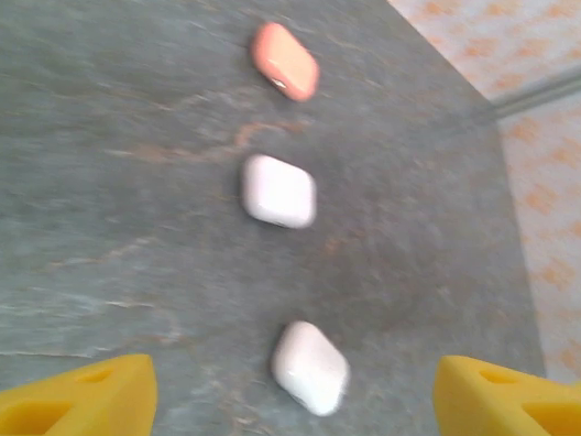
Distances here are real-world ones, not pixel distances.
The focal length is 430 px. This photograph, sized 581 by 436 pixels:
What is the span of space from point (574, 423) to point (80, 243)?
0.201 meters

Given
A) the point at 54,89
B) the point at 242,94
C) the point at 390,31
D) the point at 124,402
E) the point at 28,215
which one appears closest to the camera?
the point at 124,402

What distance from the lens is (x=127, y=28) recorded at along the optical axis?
0.251m

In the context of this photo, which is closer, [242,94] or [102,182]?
[102,182]

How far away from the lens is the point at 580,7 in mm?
626

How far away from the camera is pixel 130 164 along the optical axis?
0.234 meters

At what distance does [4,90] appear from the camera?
0.640ft

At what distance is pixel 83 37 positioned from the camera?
22.9 cm

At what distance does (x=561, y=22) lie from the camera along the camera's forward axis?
2.152 feet

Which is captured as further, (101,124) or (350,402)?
(350,402)

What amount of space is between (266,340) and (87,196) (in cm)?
14.0

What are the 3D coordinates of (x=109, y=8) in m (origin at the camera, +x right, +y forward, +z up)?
(-0.104, 0.245, 0.120)

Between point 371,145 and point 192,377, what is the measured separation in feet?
0.953

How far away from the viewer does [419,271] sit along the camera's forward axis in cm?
45.4

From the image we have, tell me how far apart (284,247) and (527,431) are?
0.820 ft

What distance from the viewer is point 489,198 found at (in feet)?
2.226

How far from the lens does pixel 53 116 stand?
209mm

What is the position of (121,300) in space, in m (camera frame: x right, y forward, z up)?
(-0.084, 0.215, -0.041)

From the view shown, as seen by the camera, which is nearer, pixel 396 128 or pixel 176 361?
pixel 176 361

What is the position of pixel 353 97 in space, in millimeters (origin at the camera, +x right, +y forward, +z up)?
(63, 431, 120)

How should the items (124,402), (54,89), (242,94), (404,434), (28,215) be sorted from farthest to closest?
(404,434) → (242,94) → (54,89) → (28,215) → (124,402)

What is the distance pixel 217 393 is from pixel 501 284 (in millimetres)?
525

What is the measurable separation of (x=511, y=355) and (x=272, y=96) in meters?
0.505
